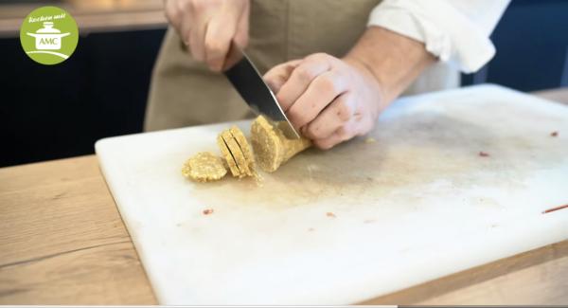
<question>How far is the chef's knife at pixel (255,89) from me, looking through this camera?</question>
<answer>42.0 in</answer>
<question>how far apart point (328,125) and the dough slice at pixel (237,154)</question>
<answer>4.9 in</answer>
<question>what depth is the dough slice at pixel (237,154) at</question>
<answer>38.9 in</answer>
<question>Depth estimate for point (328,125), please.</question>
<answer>40.3 in</answer>
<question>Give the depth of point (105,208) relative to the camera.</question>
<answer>37.7 in</answer>
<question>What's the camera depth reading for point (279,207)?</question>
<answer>36.9 in</answer>
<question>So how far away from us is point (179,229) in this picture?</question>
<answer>35.2 in</answer>
